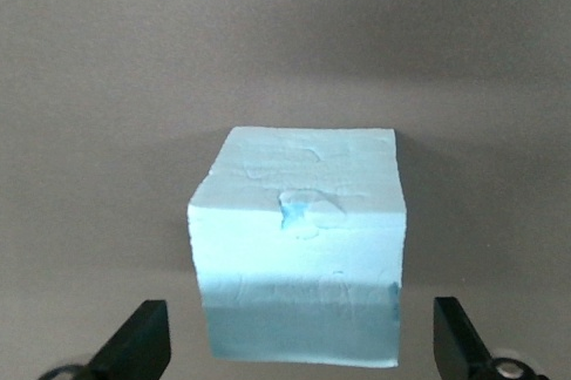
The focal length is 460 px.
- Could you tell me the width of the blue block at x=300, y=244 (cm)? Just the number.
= 5.6
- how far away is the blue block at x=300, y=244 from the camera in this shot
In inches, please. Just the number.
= 4.7
